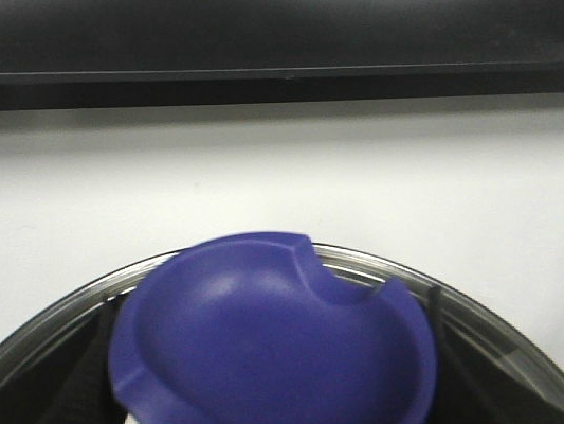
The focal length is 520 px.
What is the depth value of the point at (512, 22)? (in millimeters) 370
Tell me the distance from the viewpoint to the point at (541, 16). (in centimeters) 37.5
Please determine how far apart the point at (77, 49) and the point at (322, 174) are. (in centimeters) 21.0
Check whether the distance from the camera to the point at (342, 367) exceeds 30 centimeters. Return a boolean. false
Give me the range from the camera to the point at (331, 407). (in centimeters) 9.6
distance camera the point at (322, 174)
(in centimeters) 43.1
